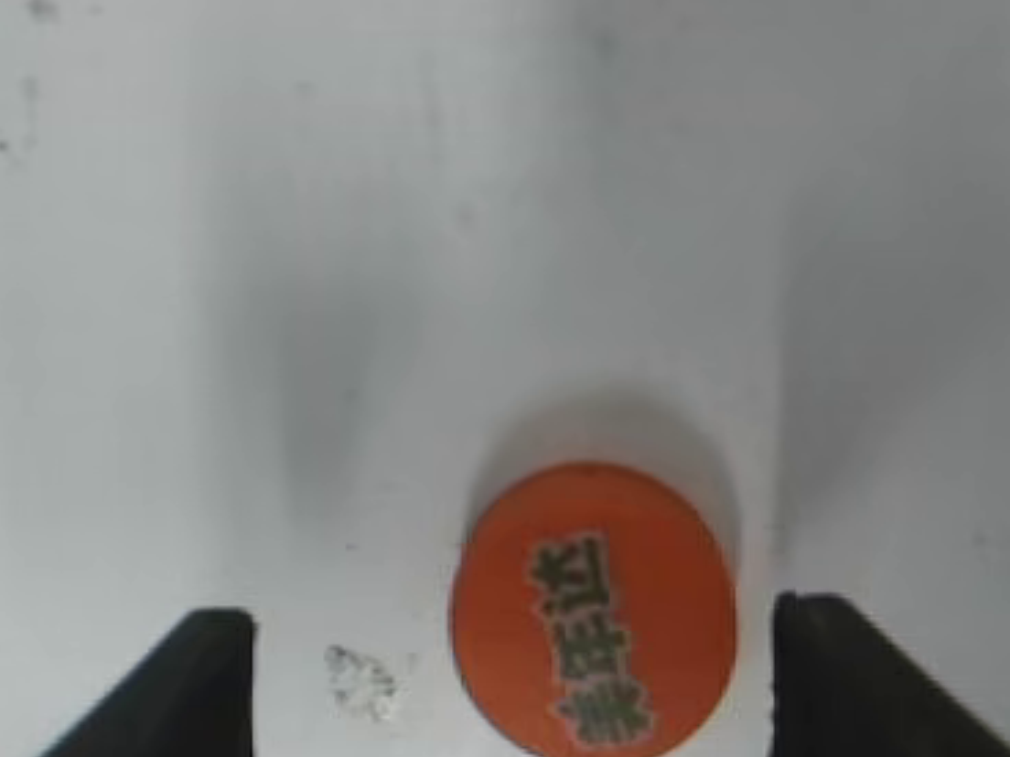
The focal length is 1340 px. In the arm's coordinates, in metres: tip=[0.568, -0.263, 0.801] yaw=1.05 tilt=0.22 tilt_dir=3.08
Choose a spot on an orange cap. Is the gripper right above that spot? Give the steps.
Orange cap: at (591, 615)
Spot straight below the gripper: (522, 667)
Offset right in the picture ~ 0.006 m
Offset up in the picture ~ 0.005 m
Picture right, in the arm's axes = (cos(yaw), sin(yaw)) = (cos(1.05), sin(1.05)) = (0.498, 0.867)
Picture up, in the arm's axes = (-sin(yaw), cos(yaw)) = (-0.867, 0.498)
Move = offset right * picture right + offset up * picture up = 0.006 * (0.498, 0.867) + 0.005 * (-0.867, 0.498) = (-0.001, 0.008) m
Target = tip + move = (0.568, -0.263) + (-0.001, 0.008) = (0.567, -0.255) m
Length of the move = sqrt((-0.001)**2 + 0.008**2) = 0.008 m
Lined up (within 0.02 m)? 0.008 < 0.02, so yes
